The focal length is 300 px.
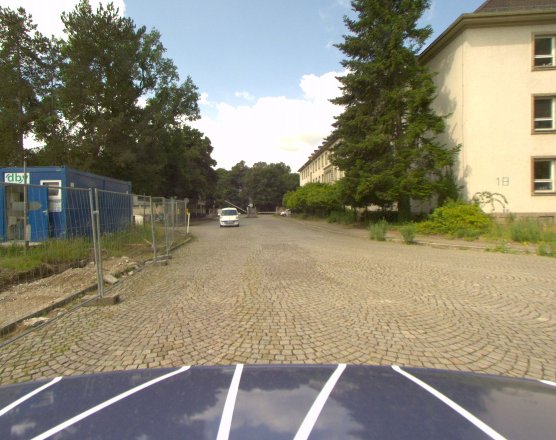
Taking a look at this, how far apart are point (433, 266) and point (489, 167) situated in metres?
13.5

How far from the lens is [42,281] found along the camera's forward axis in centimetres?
702

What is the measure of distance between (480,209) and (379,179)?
4.72 metres

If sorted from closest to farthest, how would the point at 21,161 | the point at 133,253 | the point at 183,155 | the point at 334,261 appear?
the point at 334,261
the point at 133,253
the point at 21,161
the point at 183,155

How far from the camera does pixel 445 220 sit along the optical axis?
1595cm

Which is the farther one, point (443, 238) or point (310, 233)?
point (310, 233)

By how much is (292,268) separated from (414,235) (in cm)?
798

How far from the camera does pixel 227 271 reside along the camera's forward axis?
817 centimetres

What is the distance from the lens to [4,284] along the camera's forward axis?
20.0 feet

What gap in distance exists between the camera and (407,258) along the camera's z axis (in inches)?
399

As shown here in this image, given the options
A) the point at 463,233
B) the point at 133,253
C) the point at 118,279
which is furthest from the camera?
the point at 463,233

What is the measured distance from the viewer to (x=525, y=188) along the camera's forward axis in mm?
19082

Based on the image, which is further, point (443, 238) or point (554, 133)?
point (554, 133)

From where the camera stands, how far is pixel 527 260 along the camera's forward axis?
10.2 metres

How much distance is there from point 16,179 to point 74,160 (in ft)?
67.0

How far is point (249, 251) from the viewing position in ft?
37.6

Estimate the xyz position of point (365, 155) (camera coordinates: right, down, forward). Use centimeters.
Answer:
(509, -397, 1915)

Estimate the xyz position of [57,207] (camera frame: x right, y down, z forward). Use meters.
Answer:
(-7.79, -0.44, 9.72)

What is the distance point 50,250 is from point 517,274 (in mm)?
12396

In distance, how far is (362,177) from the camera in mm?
18362

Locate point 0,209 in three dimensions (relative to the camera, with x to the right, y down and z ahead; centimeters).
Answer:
(-981, -36, 947)

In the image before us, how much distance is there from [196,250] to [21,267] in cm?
619

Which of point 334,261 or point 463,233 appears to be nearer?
point 334,261
